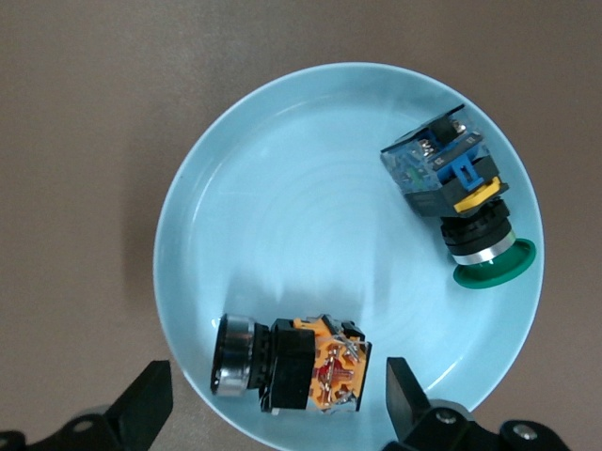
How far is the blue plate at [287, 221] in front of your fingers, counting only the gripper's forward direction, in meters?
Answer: The axial distance from the jaws to the blue plate at [287, 221] is 0.020 m.
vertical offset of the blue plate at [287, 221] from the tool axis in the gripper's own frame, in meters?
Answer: The gripper's vertical error to the blue plate at [287, 221], expressed in its own frame, is 0.065 m up.
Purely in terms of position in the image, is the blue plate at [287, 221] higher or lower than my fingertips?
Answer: In the image, the blue plate at [287, 221] appears higher than the fingertips.
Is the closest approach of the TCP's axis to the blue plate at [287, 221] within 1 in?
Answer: no
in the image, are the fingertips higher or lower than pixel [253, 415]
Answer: The fingertips are higher in the image.
